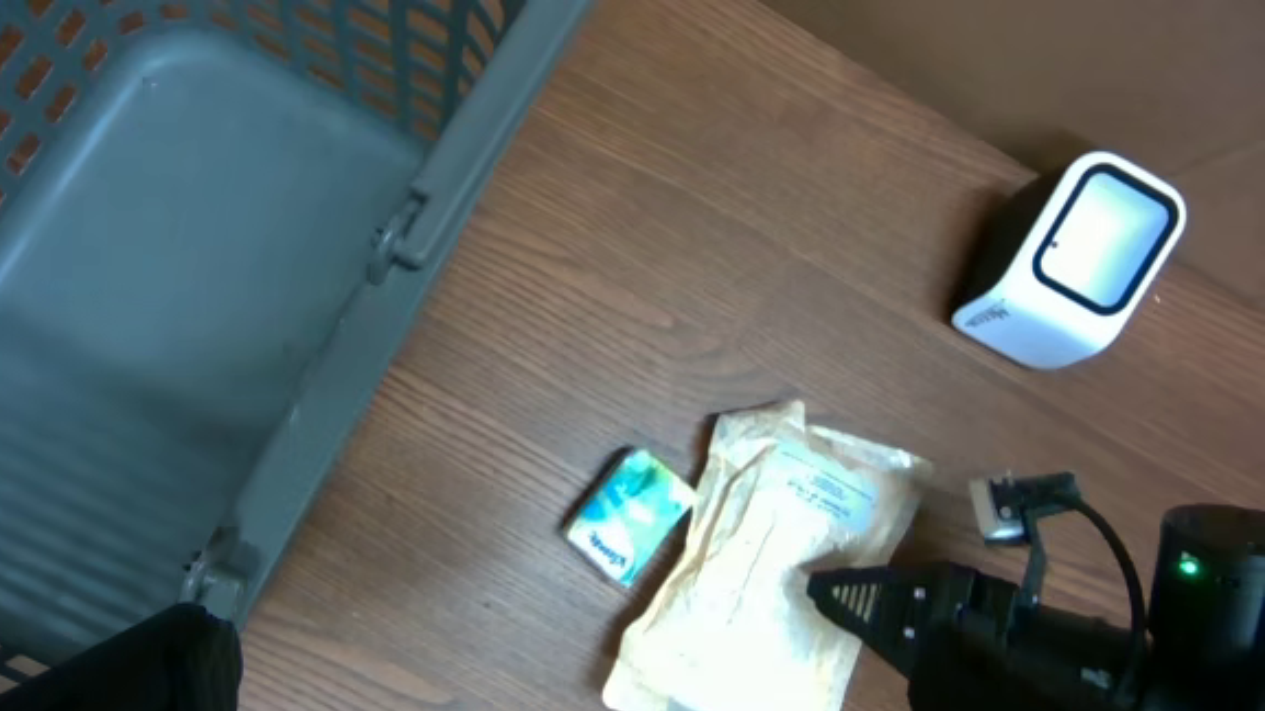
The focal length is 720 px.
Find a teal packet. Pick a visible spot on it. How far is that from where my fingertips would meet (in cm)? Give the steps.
Where the fingertips would meet: pixel (559, 649), depth ≈ 9.5 cm
Teal packet: pixel (639, 503), depth ≈ 44.0 cm
Forward = object depth − fingertip depth = 44.0 − 9.5 = 34.5 cm
Right of the fingertips ≈ 4.6 cm
Down from the fingertips ≈ 3.2 cm
Straight-line distance = √(forward² + right² + down²) = √(34.5² + 4.6² + 3.2²) = 35.0 cm
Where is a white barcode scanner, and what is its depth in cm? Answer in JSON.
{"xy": [1081, 233], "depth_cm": 45.8}
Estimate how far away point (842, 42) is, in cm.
53.7
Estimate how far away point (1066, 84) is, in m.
0.476
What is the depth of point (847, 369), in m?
0.504
